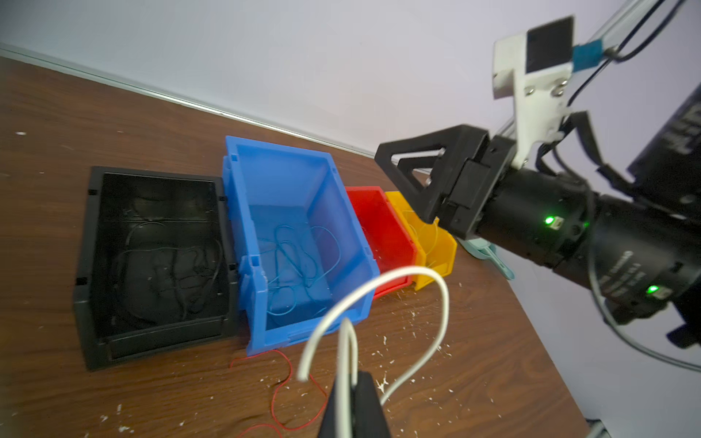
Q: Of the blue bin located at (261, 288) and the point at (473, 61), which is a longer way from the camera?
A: point at (473, 61)
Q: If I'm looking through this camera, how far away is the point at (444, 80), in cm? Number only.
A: 59.9
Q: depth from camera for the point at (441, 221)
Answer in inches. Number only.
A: 6.9
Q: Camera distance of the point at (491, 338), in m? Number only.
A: 0.533
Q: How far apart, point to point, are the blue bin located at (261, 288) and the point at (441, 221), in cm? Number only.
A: 16.9
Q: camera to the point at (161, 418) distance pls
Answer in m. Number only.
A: 0.237
